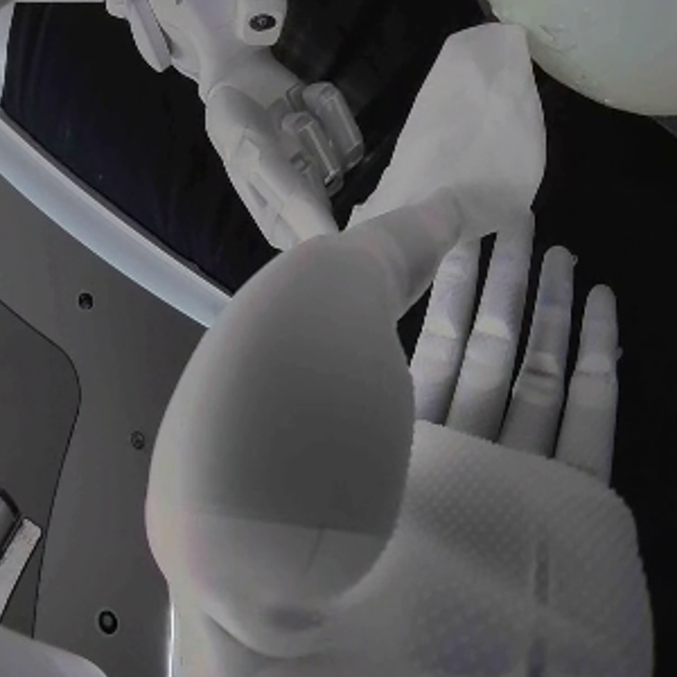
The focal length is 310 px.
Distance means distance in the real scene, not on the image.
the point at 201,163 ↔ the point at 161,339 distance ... 2.4 ft
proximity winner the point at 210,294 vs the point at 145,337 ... the point at 145,337
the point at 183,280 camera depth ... 5.3 ft
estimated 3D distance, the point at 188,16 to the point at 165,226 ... 5.3 ft
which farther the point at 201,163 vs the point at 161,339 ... the point at 161,339
